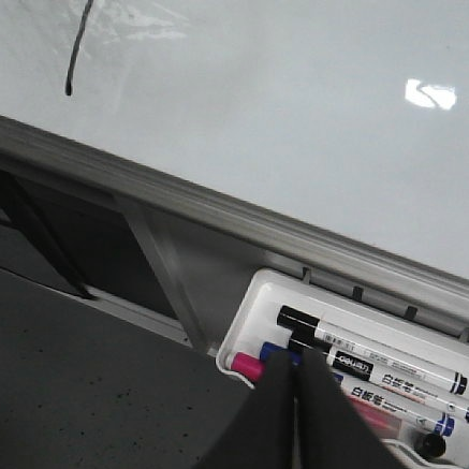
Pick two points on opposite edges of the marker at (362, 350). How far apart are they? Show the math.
Actual size ≈ 14.5 cm
Edges: (277, 317), (465, 390)
Size in the image = sqrt((465 - 277)^2 + (390 - 317)^2) = 202 px
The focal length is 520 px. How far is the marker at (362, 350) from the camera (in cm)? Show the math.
Depth = focal length * actual size / size in the image = 520 * 14.5 / 202 = 37.3 cm
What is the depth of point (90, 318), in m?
1.127
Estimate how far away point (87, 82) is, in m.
0.269
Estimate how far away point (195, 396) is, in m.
1.041
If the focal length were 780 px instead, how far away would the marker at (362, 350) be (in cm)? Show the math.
Depth = focal length * actual size / size in the image = 780 * 14.5 / 202 = 56.0 cm
